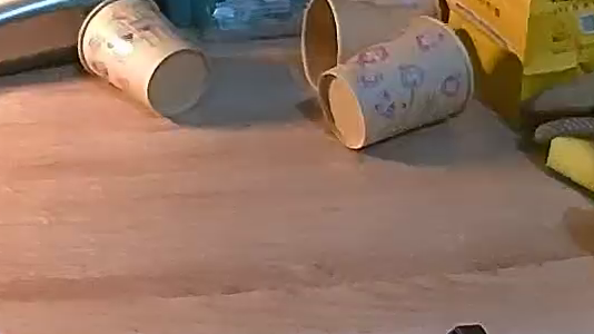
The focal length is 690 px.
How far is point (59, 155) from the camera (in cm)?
43.5
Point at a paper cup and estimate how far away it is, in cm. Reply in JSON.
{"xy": [130, 41], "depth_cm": 46.6}
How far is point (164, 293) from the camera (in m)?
0.33
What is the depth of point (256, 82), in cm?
51.7
